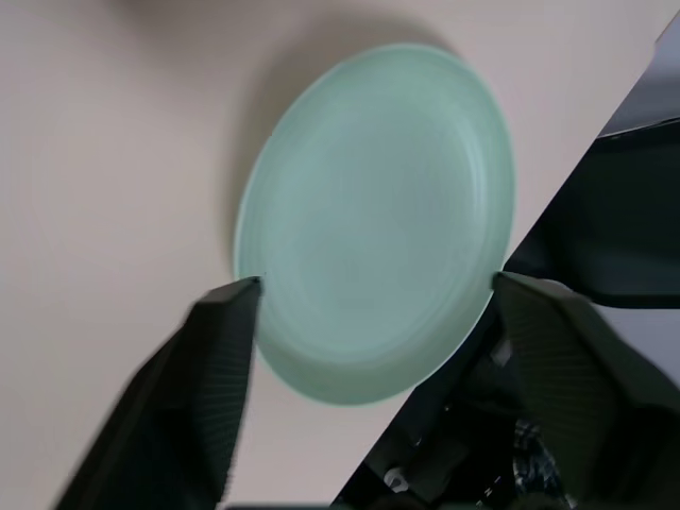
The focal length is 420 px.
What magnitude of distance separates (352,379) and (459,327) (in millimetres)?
79

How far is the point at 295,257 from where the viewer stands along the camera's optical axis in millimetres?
214

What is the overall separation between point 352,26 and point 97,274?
0.160 m

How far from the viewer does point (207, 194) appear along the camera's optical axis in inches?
7.06

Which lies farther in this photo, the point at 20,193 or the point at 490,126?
the point at 490,126

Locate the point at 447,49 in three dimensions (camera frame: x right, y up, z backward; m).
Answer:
(0.065, 0.119, -0.240)

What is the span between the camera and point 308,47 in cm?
18.9

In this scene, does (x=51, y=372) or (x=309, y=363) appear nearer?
(x=51, y=372)

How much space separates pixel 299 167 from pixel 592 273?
2.569ft

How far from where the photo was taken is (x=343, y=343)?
25.2cm

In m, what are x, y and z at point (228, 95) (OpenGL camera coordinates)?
(-0.045, 0.067, -0.175)

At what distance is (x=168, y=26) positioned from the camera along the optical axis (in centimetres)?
15.6

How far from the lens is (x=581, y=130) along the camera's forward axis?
13.68 inches

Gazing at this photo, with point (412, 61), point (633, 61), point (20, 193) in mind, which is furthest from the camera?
point (633, 61)

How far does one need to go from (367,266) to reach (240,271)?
82 millimetres

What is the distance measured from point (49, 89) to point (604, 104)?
15.82 inches

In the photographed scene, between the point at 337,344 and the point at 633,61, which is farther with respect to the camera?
the point at 633,61

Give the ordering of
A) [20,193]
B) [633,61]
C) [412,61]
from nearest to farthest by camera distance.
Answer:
[20,193]
[412,61]
[633,61]

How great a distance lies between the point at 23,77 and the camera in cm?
13.6

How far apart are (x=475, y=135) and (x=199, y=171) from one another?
16.5cm

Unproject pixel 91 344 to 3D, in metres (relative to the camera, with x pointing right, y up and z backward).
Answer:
(-0.101, -0.037, -0.173)

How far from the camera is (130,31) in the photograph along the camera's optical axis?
0.149m

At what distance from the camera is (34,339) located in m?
0.160
